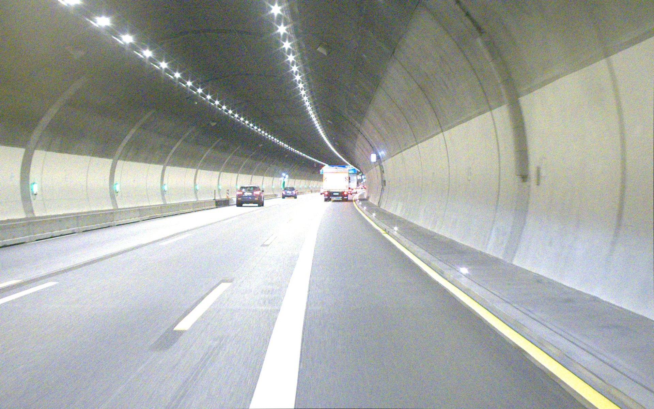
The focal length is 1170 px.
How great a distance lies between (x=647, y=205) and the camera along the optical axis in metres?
13.5

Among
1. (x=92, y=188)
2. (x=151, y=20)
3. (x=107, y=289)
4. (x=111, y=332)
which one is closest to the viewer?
(x=111, y=332)

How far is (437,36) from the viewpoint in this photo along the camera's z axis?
26.8 metres

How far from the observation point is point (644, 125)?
45.2 feet

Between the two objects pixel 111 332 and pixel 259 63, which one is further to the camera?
pixel 259 63

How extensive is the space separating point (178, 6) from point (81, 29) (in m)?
3.68

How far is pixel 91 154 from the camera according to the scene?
201 ft

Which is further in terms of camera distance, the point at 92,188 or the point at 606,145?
the point at 92,188

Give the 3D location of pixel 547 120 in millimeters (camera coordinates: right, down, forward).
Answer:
(3733, -1327, 19584)

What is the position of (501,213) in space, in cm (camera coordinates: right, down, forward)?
(377, 27, 2492)

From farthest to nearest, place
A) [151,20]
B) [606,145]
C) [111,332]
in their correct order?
[151,20] > [606,145] > [111,332]

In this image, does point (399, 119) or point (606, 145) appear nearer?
point (606, 145)

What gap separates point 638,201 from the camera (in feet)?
46.2

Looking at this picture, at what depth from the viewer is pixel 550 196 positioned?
19645mm

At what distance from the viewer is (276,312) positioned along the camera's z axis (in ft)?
46.3

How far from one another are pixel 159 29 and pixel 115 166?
72.7 feet

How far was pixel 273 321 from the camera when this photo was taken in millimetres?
13204

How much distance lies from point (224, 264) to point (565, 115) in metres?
7.42

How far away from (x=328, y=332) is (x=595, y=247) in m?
5.17

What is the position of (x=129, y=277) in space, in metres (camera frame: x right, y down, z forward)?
(-3.18, 1.24, 19.01)

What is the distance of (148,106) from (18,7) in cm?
3136

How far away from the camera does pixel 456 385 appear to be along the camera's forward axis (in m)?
8.99

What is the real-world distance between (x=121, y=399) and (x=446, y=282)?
10.5m
